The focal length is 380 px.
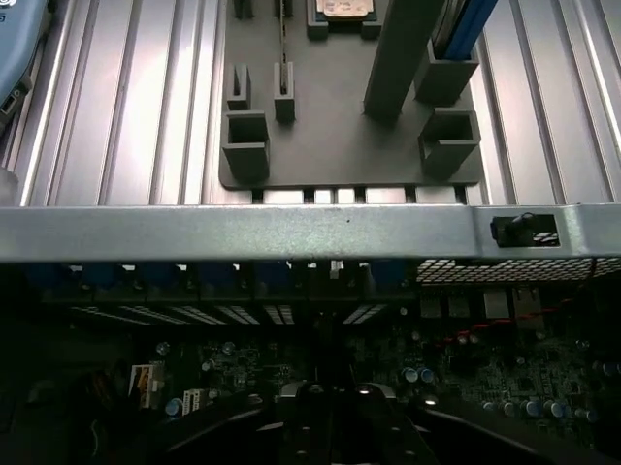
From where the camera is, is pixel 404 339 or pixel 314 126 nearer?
pixel 404 339

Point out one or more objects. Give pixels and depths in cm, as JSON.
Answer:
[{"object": "ribbed metal table", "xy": [127, 108], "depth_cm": 32.1}, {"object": "grey fixture", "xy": [330, 136], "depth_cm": 31.1}, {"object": "silver case wall", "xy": [292, 233], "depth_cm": 10.9}, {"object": "motherboard", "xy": [466, 379], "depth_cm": 23.9}]

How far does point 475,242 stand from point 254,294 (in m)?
0.080

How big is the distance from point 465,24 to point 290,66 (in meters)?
0.129

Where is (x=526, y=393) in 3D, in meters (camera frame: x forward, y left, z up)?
(0.236, -0.136, -0.098)

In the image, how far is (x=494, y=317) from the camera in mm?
224

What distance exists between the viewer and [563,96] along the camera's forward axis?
332mm

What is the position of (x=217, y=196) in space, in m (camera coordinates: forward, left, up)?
(0.299, 0.072, 0.032)

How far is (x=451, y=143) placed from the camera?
0.265 meters

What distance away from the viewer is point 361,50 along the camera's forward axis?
1.109ft

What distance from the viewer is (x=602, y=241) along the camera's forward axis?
0.111m

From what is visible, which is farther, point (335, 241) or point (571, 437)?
point (571, 437)

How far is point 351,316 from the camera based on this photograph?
203mm

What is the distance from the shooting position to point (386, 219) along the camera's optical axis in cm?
11.1

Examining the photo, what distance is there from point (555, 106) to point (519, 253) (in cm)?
29.2

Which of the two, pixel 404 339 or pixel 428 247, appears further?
pixel 404 339

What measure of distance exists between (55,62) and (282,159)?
0.224m

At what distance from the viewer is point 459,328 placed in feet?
0.802
